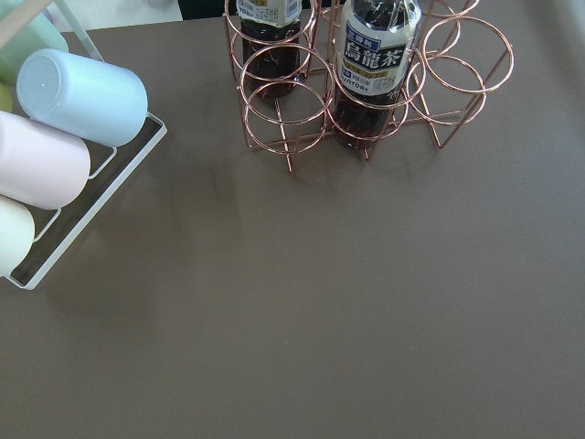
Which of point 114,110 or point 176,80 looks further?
point 176,80

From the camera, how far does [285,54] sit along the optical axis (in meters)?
0.449

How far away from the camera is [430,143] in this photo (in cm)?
50.1

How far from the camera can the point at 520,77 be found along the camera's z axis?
53.2 centimetres

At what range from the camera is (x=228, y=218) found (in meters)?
0.465

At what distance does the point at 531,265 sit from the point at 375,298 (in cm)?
17.7

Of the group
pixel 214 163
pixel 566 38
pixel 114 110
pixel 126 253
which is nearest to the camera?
pixel 114 110

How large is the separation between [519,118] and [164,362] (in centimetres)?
49.0

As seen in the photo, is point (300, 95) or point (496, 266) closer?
point (496, 266)

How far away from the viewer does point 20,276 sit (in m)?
0.436

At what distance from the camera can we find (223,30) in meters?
0.536

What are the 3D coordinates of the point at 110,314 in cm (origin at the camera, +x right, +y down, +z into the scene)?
(-18.5, 9.3, 43.1)

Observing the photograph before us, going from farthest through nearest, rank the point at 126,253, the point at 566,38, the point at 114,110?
1. the point at 566,38
2. the point at 126,253
3. the point at 114,110

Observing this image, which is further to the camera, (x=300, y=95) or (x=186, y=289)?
(x=300, y=95)

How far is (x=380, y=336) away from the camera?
0.434m

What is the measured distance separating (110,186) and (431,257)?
36.0 centimetres

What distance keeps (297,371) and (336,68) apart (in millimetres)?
295

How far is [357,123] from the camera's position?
0.439 metres

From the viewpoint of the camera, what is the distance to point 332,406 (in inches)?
16.28

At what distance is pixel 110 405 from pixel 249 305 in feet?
0.529

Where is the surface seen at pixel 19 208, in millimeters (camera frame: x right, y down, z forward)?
(-234, -12, 363)

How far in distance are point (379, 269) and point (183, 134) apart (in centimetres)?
27.0

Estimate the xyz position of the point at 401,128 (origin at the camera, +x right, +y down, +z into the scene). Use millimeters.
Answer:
(129, -111, 505)
